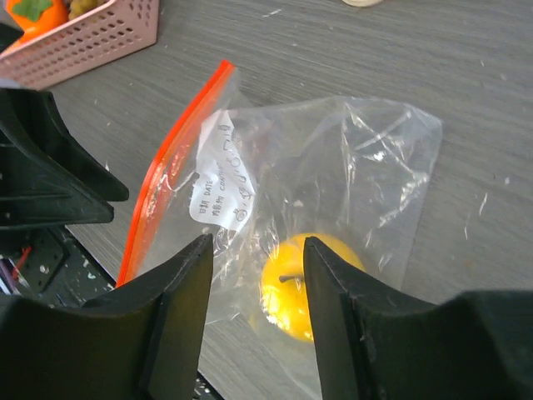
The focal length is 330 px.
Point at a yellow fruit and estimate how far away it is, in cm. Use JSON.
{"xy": [284, 293], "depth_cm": 24.0}
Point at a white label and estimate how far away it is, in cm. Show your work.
Location: (222, 197)
Opposite edges: (219, 225), (232, 124)
Apparent size = √((232 - 219)² + (225 - 124)²) = 102 px
Physical size ≈ 8.2 cm
Depth = focal length · physical size / apparent size = 330 · 8.2 / 102 = 26.5 cm
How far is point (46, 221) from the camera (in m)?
0.256
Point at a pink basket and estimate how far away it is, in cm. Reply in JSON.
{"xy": [119, 28], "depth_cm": 43.0}
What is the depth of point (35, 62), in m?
0.479
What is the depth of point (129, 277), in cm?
27.1
